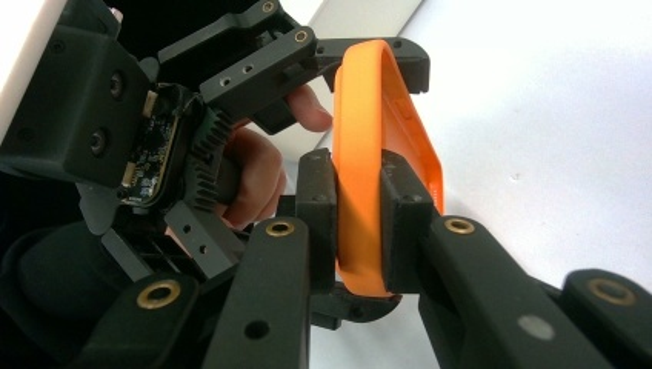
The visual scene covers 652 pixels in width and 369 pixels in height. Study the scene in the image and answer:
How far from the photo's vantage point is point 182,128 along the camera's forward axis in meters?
0.127

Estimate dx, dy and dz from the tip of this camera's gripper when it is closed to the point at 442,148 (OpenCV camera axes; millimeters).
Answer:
(83, -35, 151)

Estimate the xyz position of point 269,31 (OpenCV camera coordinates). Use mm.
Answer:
(-26, -71, 155)

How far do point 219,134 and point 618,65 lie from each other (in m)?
0.239

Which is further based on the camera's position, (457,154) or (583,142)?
(457,154)

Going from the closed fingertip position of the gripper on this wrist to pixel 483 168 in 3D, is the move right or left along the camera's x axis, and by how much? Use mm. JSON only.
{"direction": "right", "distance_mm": 104}

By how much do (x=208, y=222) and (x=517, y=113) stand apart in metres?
0.219

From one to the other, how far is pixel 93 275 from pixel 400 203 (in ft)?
0.877

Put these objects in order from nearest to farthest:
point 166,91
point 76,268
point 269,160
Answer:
point 166,91, point 269,160, point 76,268

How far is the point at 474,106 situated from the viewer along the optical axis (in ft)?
0.841

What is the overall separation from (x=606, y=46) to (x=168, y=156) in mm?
264

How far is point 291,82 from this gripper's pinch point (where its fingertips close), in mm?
60

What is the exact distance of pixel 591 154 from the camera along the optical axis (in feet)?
0.652

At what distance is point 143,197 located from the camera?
0.120 m

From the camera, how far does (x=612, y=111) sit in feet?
0.651

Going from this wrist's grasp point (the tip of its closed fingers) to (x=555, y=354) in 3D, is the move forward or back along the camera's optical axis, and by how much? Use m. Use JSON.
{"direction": "back", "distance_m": 0.073}

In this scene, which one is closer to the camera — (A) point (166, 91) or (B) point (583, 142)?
(A) point (166, 91)

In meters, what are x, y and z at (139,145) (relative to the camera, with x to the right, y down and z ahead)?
(-0.072, -0.015, 0.128)

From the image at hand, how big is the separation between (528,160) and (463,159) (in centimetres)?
4.3

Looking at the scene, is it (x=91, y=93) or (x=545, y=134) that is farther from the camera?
(x=545, y=134)

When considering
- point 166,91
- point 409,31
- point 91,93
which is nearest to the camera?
point 91,93

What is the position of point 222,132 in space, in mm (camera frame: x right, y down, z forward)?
(-42, -21, 136)

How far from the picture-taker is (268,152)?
17.9 centimetres

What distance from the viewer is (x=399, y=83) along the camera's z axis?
0.119 meters

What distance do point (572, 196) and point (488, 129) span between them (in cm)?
7.1

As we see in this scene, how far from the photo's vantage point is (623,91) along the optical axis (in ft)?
0.650

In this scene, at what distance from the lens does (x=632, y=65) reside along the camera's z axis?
0.199 meters
